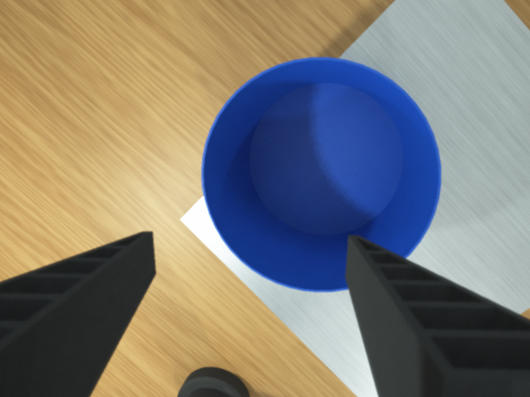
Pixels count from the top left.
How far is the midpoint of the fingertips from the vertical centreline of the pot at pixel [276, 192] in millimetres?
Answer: 12mm
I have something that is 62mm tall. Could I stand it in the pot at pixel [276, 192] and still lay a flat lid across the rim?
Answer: Yes
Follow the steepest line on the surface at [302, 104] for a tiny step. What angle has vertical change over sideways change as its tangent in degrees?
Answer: 0°
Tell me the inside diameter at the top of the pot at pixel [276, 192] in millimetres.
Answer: 174mm
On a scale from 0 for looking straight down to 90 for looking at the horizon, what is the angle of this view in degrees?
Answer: 19°
